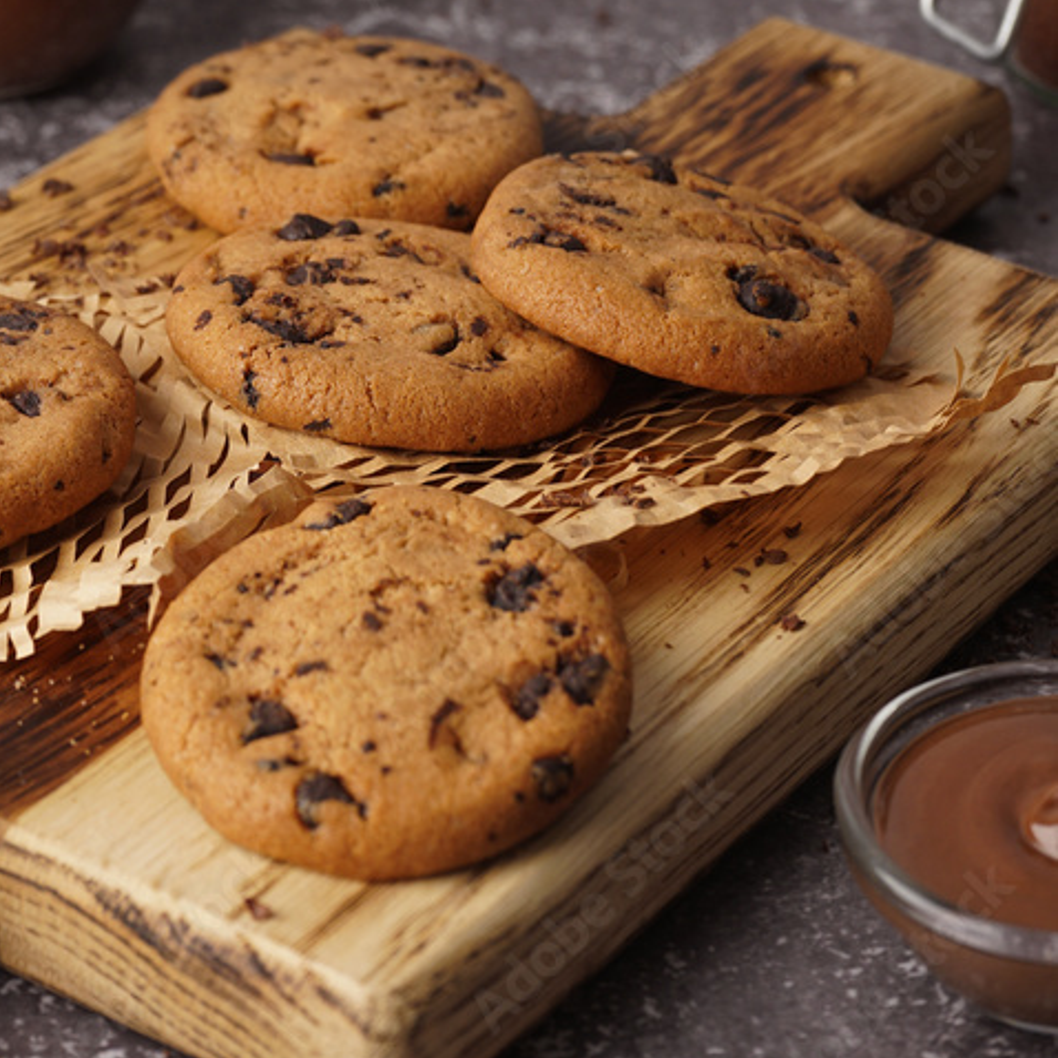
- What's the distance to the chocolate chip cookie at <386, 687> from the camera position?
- 47.6 centimeters
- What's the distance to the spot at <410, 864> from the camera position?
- 46.5 centimeters
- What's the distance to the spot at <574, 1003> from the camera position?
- 48.0 centimeters
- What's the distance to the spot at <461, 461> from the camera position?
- 53.2 centimeters
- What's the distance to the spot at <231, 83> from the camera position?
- 61.2 centimeters
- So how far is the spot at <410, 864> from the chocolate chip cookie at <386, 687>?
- 2.6 centimeters
